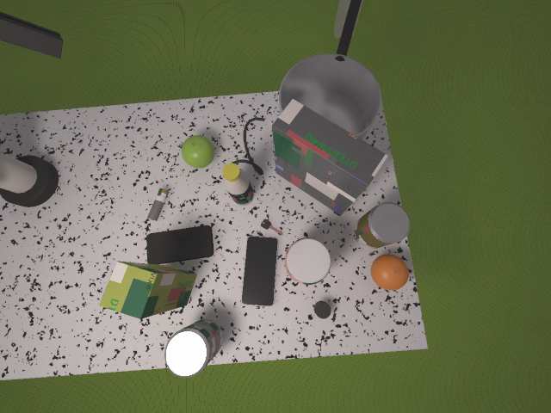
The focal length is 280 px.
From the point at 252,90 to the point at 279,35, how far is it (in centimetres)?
41.4

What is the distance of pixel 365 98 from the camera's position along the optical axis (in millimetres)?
621

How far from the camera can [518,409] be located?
1237mm

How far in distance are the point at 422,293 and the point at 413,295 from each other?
0.93m

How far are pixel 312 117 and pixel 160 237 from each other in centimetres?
40.4

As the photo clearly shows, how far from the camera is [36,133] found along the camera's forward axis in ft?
2.26

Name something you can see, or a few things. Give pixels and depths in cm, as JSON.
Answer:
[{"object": "box", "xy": [146, 289], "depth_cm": 40.3}, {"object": "bottle", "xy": [238, 184], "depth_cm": 51.1}, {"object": "phone", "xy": [260, 271], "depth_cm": 58.6}]

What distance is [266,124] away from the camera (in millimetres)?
675

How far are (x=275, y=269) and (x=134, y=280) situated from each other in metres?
0.27

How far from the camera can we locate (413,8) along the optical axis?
1761mm

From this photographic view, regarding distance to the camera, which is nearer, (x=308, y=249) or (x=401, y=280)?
(x=308, y=249)

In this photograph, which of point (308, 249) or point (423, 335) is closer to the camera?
point (308, 249)

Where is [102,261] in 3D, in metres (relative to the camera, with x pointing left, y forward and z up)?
(0.370, 0.609, -0.117)

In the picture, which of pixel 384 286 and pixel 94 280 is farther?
pixel 94 280

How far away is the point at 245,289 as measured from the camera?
0.58 meters

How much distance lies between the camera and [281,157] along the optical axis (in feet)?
1.75

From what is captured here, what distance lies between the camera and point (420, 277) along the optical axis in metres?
1.38

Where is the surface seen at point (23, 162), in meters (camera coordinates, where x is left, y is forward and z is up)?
(0.561, 0.632, 0.099)
